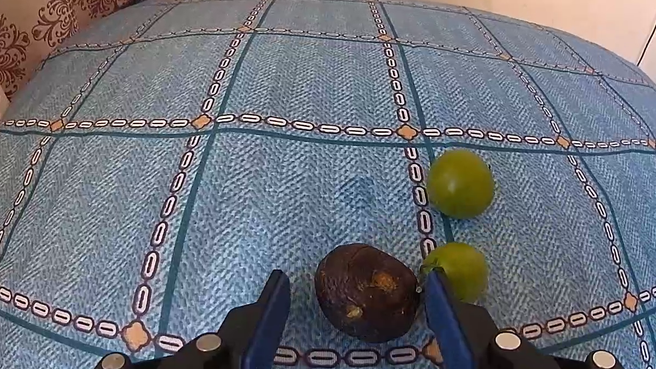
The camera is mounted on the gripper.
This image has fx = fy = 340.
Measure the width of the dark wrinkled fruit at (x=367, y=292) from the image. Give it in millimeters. 40 mm
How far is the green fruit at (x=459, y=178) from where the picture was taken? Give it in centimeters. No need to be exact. 15 cm
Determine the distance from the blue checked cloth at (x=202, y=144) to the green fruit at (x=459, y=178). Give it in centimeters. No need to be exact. 14 cm
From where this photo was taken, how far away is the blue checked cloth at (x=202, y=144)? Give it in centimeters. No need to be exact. 18 cm
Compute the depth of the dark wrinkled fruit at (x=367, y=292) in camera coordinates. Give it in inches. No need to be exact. 4 in
